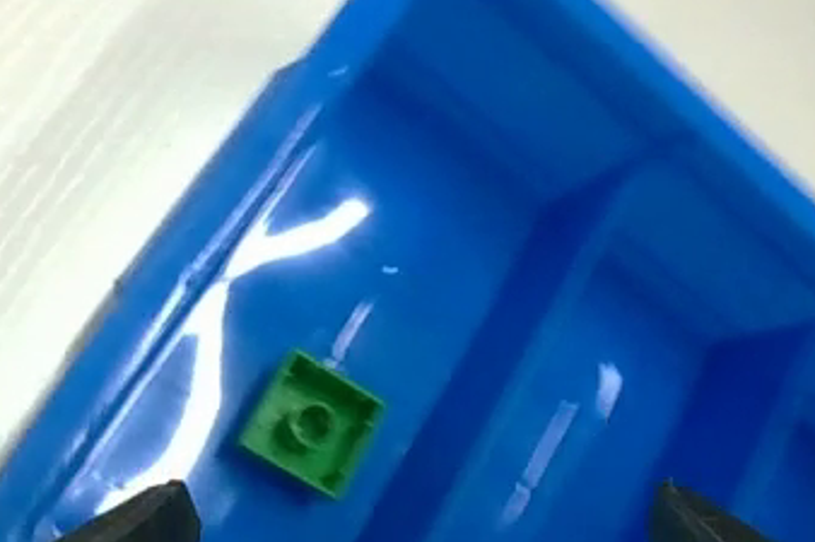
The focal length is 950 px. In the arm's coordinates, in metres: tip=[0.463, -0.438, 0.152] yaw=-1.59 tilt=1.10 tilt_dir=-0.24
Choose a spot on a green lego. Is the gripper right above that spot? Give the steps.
Green lego: pixel (309, 427)
Spot straight below the gripper: (252, 535)
Gap right in the image ~ 0.012 m
Gap up in the image ~ 0.029 m
Image right, in the arm's axes = (cos(yaw), sin(yaw)) = (cos(-1.59), sin(-1.59)) = (-0.019, -1.000)
Image up, in the arm's axes = (-sin(yaw), cos(yaw)) = (1.000, -0.019)
Move = gap right * image right + gap up * image up = 0.012 * (-0.019, -1.000) + 0.029 * (1.000, -0.019) = (0.029, -0.013) m
New position = tip + move = (0.463, -0.438) + (0.029, -0.013) = (0.492, -0.451) m
Distance to move = sqrt(0.029**2 + (-0.013)**2) = 0.032 m
Lined up (within 0.02 m)? 0.032 >= 0.02, so no
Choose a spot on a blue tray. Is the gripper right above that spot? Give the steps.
Blue tray: pixel (481, 208)
Spot straight below the gripper: (252, 535)
Gap right in the image ~ 0.072 m
Gap up in the image ~ 0.107 m
Image right, in the arm's axes = (cos(yaw), sin(yaw)) = (cos(-1.59), sin(-1.59)) = (-0.019, -1.000)
Image up, in the arm's axes = (-sin(yaw), cos(yaw)) = (1.000, -0.019)
Move = gap right * image right + gap up * image up = 0.072 * (-0.019, -1.000) + 0.107 * (1.000, -0.019) = (0.106, -0.074) m
New position = tip + move = (0.463, -0.438) + (0.106, -0.074) = (0.569, -0.512) m
Distance to move = sqrt(0.106**2 + (-0.074)**2) = 0.129 m
Lined up (within 0.02 m)? 0.129 >= 0.02, so no
